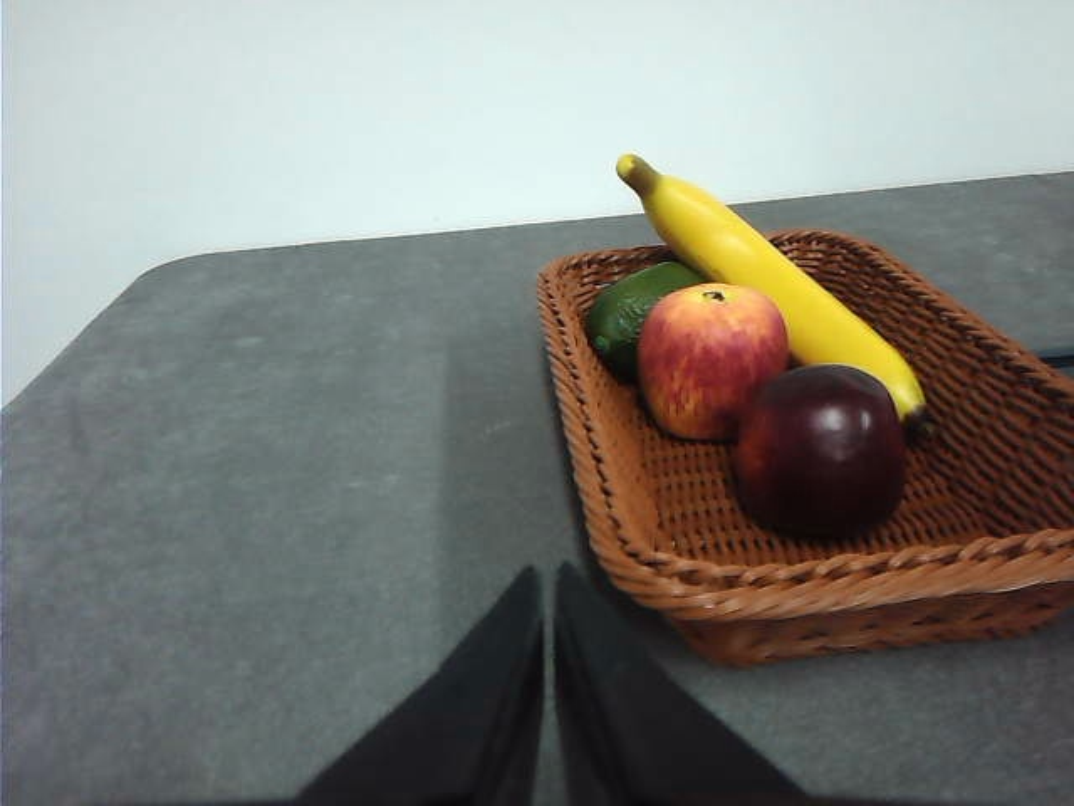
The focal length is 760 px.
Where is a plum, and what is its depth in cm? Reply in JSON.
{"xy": [819, 449], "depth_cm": 26.8}
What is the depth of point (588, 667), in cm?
8.9
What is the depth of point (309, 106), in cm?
64.0
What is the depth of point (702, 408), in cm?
34.2
